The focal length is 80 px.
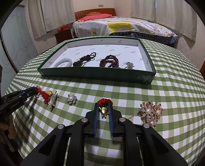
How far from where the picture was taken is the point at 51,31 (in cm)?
152.9

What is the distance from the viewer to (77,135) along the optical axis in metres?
0.053

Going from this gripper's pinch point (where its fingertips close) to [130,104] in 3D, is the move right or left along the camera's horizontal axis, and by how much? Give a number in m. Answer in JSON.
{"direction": "right", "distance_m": 0.045}

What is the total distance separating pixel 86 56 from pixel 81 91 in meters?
0.124

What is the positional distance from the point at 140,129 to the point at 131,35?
2.218 feet

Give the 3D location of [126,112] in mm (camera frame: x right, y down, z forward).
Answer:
(37, 45, 120)

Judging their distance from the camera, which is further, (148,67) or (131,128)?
(148,67)

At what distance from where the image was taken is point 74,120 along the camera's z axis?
118 mm

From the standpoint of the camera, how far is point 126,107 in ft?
0.413

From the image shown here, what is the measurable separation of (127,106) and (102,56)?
17.2cm

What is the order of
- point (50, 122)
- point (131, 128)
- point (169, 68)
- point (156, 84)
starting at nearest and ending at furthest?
1. point (131, 128)
2. point (50, 122)
3. point (156, 84)
4. point (169, 68)

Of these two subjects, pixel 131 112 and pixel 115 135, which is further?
pixel 131 112

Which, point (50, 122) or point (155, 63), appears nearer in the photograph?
point (50, 122)

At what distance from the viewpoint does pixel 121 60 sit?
21.0 cm

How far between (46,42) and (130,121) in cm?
280.1

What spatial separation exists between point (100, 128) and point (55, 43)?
8.971 feet

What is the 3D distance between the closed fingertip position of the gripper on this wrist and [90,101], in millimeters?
28

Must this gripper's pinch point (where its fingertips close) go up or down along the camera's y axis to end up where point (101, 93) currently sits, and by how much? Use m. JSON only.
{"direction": "up", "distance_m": 0.022}

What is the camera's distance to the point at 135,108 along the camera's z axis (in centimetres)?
12.3

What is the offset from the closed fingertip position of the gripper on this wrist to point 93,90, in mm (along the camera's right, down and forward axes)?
(-22, -26, 26)

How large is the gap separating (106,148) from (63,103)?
4.60 inches

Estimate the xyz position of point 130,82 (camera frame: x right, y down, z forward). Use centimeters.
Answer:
(5.5, -0.6, 15.9)

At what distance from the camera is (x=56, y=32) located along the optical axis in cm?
163.1

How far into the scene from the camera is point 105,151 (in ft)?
0.272

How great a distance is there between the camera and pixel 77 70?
161 mm

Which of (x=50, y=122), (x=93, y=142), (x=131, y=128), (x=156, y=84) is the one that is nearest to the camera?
(x=131, y=128)

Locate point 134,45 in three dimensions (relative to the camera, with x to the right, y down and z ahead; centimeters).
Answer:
(12.6, -16.1, 27.0)
